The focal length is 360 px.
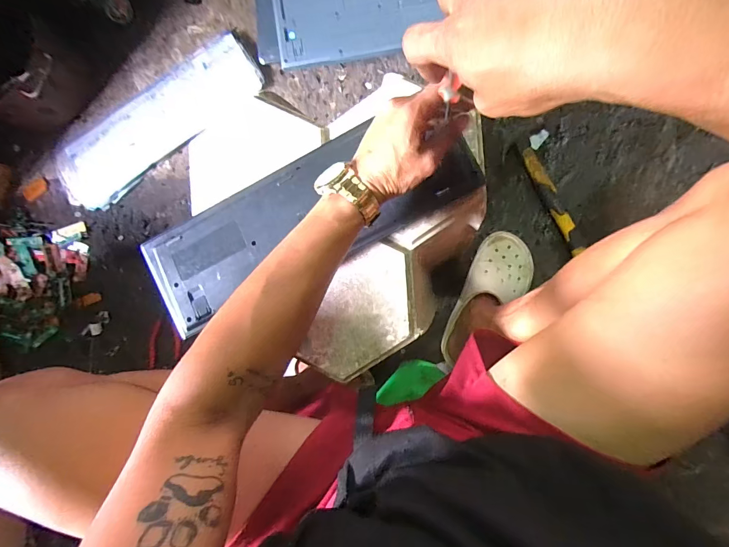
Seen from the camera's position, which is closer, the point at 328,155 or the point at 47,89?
the point at 328,155

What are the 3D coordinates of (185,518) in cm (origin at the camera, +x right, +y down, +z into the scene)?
(-10.5, 14.4, 21.2)

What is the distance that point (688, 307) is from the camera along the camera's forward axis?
27.4cm

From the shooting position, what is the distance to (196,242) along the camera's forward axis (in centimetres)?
46.8

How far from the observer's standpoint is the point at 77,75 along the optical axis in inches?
27.31

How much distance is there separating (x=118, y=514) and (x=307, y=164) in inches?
15.02

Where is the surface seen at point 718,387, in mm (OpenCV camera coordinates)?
(262, 84, 265)

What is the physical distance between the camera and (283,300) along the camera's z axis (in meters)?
0.308

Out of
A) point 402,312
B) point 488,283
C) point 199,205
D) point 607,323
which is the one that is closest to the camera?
point 607,323

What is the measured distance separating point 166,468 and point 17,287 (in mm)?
729

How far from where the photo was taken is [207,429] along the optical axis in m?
0.261

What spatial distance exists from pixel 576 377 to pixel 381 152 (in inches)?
11.09

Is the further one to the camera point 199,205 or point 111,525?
point 199,205

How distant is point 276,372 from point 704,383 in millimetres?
335

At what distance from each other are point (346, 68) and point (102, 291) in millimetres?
665

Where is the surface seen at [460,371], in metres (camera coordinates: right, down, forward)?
(0.128, 0.130, 0.477)

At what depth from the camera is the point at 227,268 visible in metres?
0.458

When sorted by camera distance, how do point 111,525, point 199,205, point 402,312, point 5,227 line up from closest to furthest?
1. point 111,525
2. point 402,312
3. point 199,205
4. point 5,227

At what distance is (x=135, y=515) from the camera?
21.1 cm

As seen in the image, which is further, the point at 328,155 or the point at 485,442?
the point at 328,155

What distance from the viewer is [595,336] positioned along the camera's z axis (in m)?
0.329

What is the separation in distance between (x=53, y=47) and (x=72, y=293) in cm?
45.3

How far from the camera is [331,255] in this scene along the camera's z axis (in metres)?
0.339
